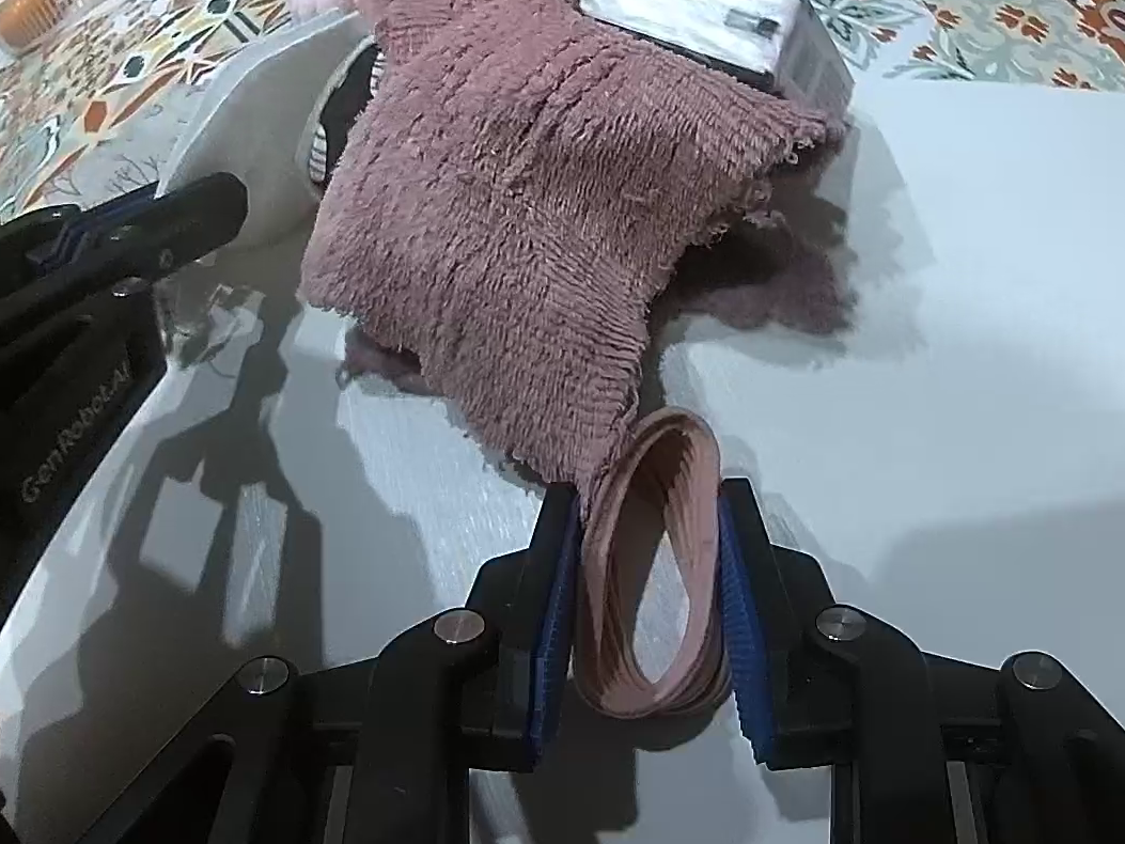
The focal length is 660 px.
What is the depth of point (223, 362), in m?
0.16
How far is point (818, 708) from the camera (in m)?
0.07
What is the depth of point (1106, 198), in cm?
17.0
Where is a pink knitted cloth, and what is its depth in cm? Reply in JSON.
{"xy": [531, 167], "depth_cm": 12.1}
